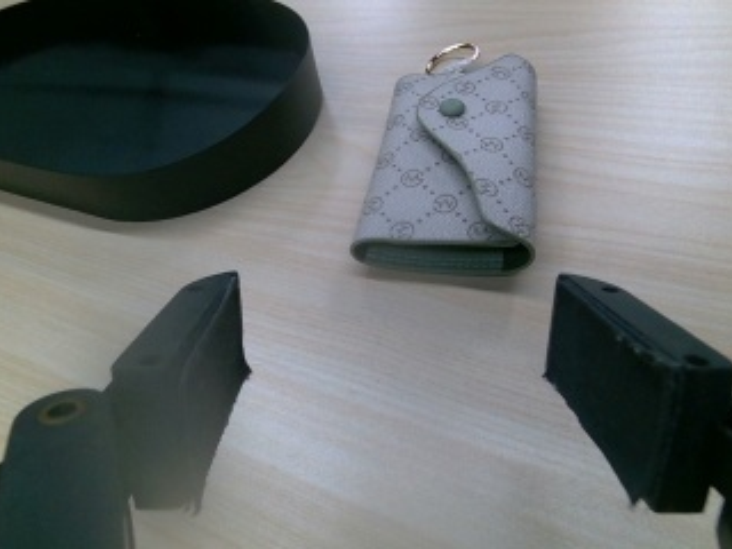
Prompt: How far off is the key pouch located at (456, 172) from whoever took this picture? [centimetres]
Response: Roughly 18.5 centimetres.

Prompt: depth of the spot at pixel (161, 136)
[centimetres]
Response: The depth is 26.7 centimetres.

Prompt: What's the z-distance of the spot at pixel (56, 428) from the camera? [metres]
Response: Depth: 0.059 metres.

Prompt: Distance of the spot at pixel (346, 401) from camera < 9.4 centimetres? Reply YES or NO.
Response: NO

